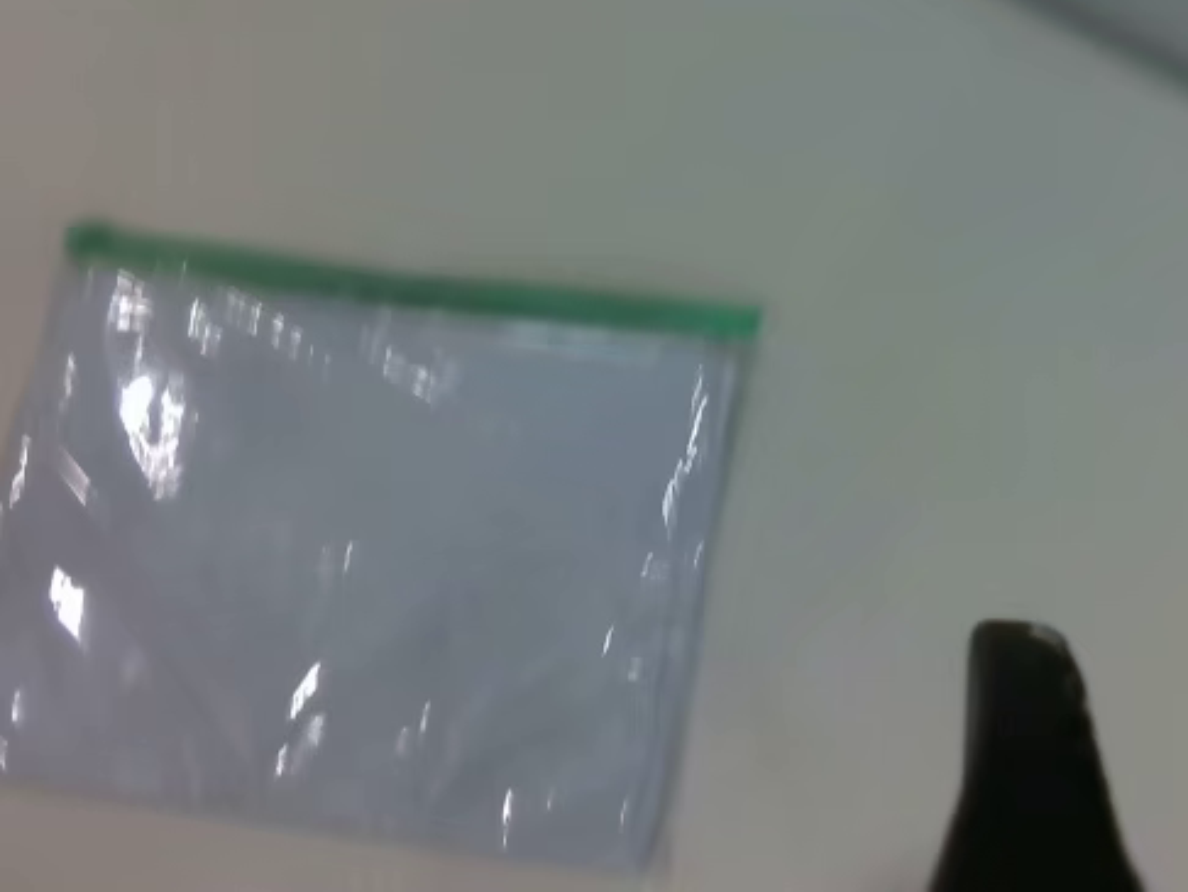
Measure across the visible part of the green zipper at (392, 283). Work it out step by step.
Actual size ~ 31.8 cm
Endpoints: (64, 241), (757, 330)
Size in pixels = sqrt((757 - 64)**2 + (330 - 241)**2) = 699 px
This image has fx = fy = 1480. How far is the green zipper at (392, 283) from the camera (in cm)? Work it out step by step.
Depth = focal length * actual size / size in pixels = 1480 * 31.8 / 699 = 67.3 cm
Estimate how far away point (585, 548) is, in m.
0.64
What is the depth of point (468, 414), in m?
0.66
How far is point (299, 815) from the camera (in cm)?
60.6
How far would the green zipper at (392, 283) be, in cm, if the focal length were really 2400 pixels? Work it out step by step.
Depth = focal length * actual size / size in pixels = 2400 * 31.8 / 699 = 109.2 cm
